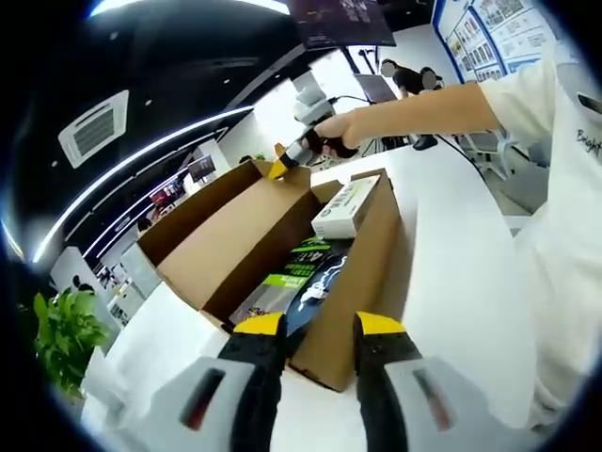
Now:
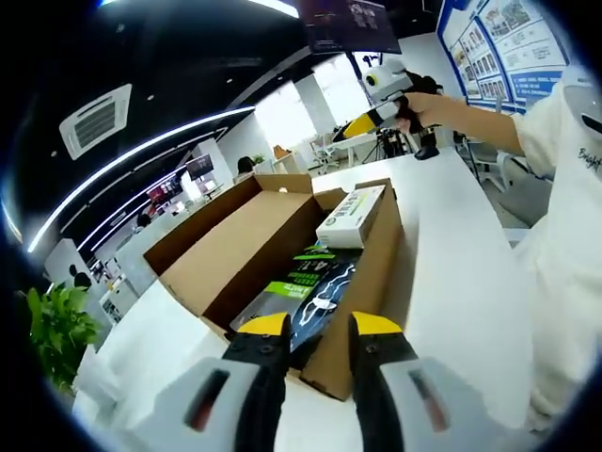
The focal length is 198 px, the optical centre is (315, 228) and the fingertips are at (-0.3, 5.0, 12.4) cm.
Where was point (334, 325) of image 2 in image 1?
[327, 313]
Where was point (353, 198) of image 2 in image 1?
[348, 189]
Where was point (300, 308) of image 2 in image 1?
[295, 298]
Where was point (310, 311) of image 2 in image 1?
[305, 300]
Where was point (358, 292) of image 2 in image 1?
[353, 281]
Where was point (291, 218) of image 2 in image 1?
[289, 211]
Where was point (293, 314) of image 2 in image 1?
[289, 306]
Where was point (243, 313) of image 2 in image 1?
[241, 306]
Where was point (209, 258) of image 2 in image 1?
[207, 252]
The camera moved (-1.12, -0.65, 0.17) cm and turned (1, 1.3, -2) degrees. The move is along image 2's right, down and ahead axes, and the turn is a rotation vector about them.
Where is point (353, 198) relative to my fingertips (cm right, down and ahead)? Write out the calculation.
Match in image 1: (348, 189)
Lens distortion: small
Corrected for the turn = (348, 189) rotated by (-1, -1.3, 2) degrees = (345, 194)
Shift in x = 345 − 353 = -8 px, too small to triangulate
Depth by eye ≈ 29.3 cm
Right of the camera ≈ 5.7 cm
Down from the camera ≈ -4.6 cm
From the fingertips = (right, down, depth) − fingertips = (5.7, -4.6, 29.3) − (-0.3, 5.0, 12.4) = (6.0, -9.6, 16.9) cm
Between the fingers? no
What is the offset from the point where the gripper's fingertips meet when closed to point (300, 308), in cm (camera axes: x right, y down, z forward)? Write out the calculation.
Match in image 1: (295, 298)
Lens distortion: small
Corrected for the turn = (295, 298) rotated by (-1, -1.3, 2) degrees = (288, 301)
Shift in x = 288 − 300 = -12 px
Pixels from centre = 288 − 315 = -27 px
Depth = (focal length × move right − pixels from centre × move ahead) / shift = (198 × (-1.12) − (-27) × 0.17) / (-12) = (-221.76 − (-4.59)) / (-12) = -217.17 / (-12) = 18.1 cm
Right of the camera ≈ -1.5 cm
Down from the camera ≈ 7.7 cm
From the fingertips = (right, down, depth) − fingertips = (-1.5, 7.7, 18.1) − (-0.3, 5.0, 12.4) = (-1.2, 2.7, 5.7) cm
Between the fingers? no
